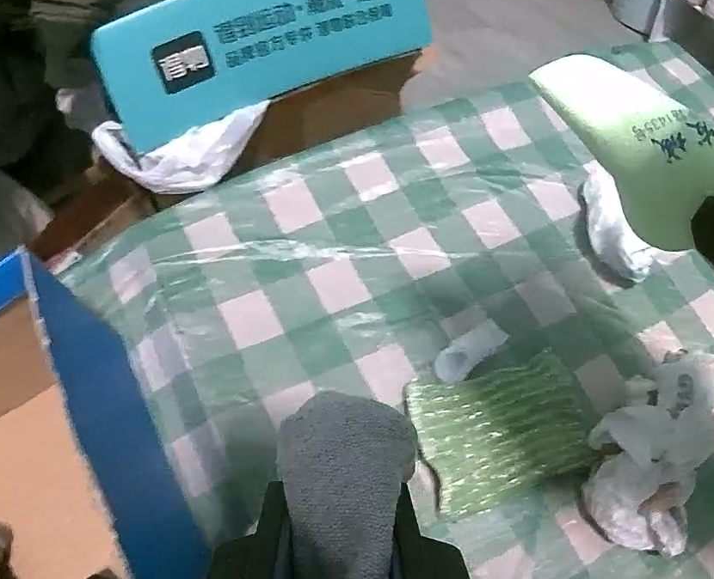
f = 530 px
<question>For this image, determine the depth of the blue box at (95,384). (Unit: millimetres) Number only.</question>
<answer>224</answer>
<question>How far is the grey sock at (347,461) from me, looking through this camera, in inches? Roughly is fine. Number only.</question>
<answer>4</answer>
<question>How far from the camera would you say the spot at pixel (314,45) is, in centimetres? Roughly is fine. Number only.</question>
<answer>50</answer>
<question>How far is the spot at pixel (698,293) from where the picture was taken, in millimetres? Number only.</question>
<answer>338</answer>
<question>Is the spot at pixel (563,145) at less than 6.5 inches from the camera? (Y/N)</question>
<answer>N.</answer>
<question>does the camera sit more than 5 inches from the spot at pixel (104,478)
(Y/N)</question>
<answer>Y.</answer>
